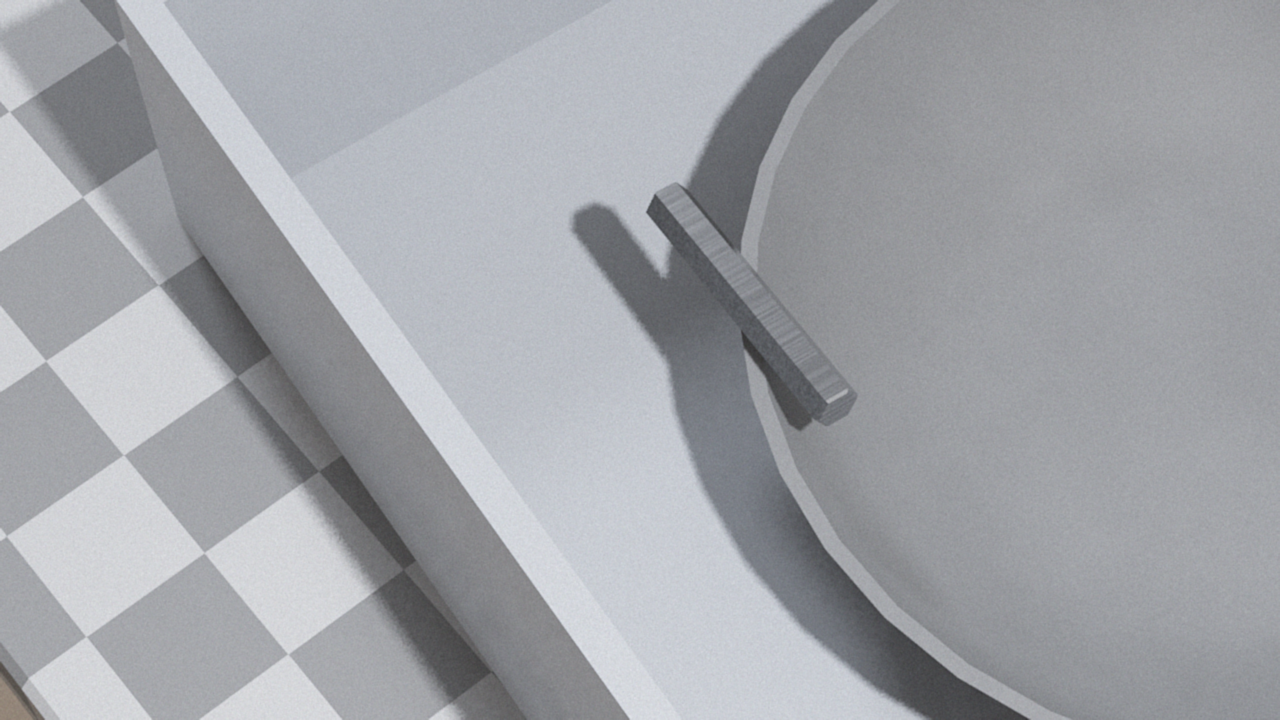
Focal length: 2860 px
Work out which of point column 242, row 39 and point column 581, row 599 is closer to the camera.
point column 581, row 599
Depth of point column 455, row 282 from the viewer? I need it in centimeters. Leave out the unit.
55.6
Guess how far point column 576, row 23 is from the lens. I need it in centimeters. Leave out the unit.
58.5
